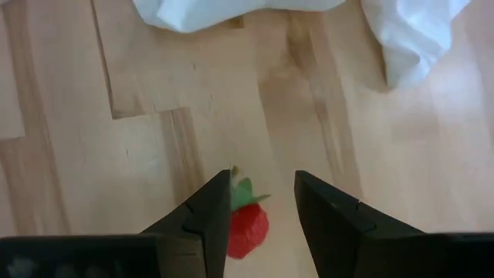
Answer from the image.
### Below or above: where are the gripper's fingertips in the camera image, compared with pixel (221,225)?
In the camera image, the gripper's fingertips are above pixel (221,225).

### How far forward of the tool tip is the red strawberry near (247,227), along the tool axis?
0.8 inches ahead.

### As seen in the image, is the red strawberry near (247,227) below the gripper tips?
Yes.

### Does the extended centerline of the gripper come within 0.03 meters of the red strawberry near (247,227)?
no

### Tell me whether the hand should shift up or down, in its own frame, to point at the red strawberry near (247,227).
You'd move down.

